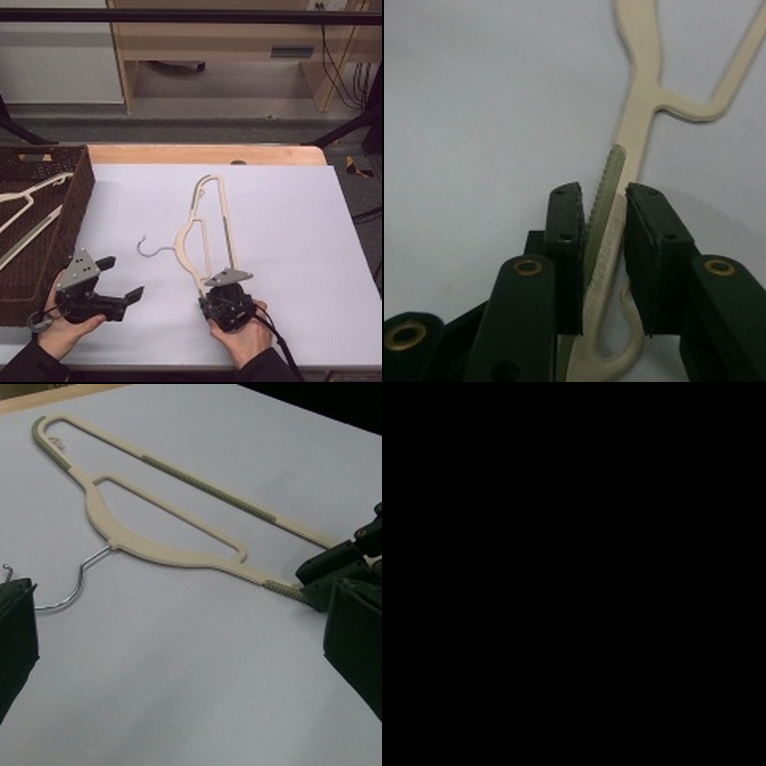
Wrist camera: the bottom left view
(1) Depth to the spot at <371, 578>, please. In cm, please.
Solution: 21.3
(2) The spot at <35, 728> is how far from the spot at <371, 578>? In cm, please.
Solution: 19.8
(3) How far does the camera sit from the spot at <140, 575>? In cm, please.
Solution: 23.6
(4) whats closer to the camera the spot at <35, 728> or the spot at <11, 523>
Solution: spot at <35, 728>
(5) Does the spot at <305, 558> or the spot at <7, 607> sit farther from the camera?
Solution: spot at <305, 558>
